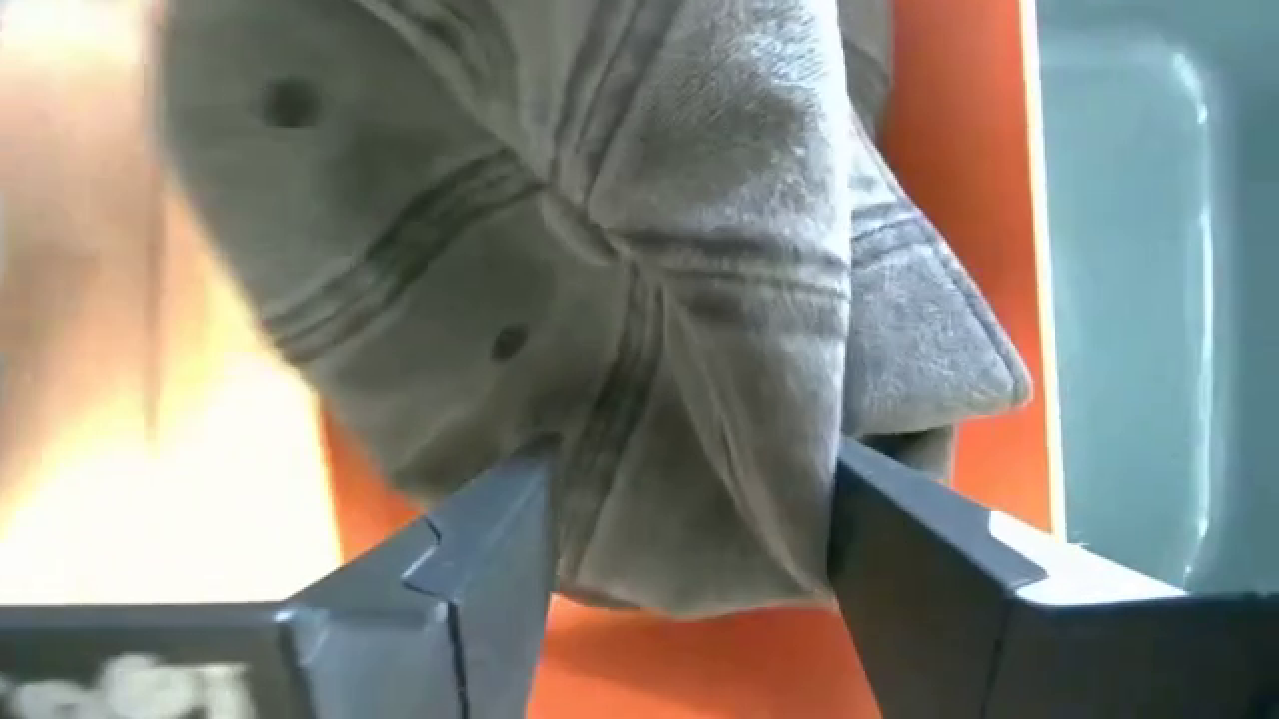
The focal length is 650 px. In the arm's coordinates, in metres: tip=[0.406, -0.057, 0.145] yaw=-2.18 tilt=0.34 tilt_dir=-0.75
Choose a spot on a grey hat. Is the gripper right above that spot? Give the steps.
Grey hat: pixel (602, 262)
Going straight down, the gripper lands at: (701, 471)
Gap right in the picture: about -0.017 m
Gap up in the picture: about 0.035 m
Picture right, in the arm's axes = (cos(yaw), sin(yaw)) = (cos(-2.18), sin(-2.18)) = (-0.572, -0.820)
Picture up, in the arm's axes = (-sin(yaw), cos(yaw)) = (0.820, -0.572)
Move = gap right * picture right + gap up * picture up = -0.017 * (-0.572, -0.820) + 0.035 * (0.820, -0.572) = (0.038, -0.006) m
Target = tip + move = (0.406, -0.057) + (0.038, -0.006) = (0.444, -0.063) m
Distance to move = sqrt(0.038^2 + (-0.006)^2) = 0.038 m
Lined up (within 0.02 m)? 0.038 >= 0.02, so no
